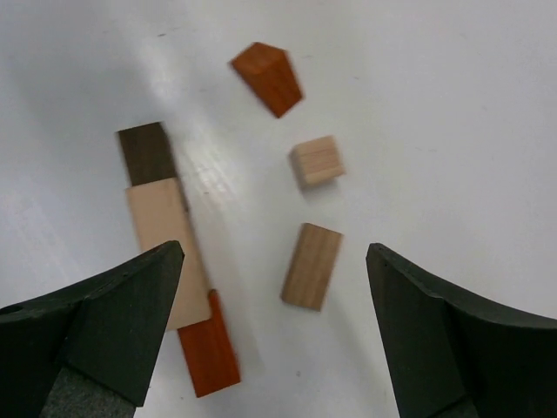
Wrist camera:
Input: Does the brown block near column 264, row 65 fit in 3 inches of space side to side? Return JSON.
Output: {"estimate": true}
Input: is the tan cube near column 316, row 158 thinner than 0.6 inches across
Return JSON.
Output: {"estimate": false}
Input: Need the brown block near column 264, row 65's length. (Unit: inches) Return JSON.
Output: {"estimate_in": 2}
